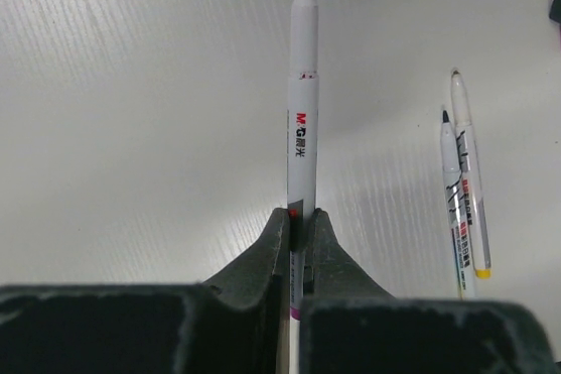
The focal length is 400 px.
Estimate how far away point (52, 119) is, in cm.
20.3
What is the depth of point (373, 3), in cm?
20.8
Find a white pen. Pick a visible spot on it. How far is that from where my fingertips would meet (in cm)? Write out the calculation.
Where the fingertips would meet: pixel (324, 220), depth ≈ 14.9 cm
White pen: pixel (466, 142), depth ≈ 22.7 cm
Ahead = object depth - fingertip depth = 22.7 - 14.9 = 7.8 cm
Right of the fingertips ≈ 8.3 cm
Down from the fingertips ≈ -3.5 cm
Straight-line distance = √(ahead² + right² + down²) = √(7.8² + 8.3² + (-3.5)²) = 11.9 cm
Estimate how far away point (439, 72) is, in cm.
22.1
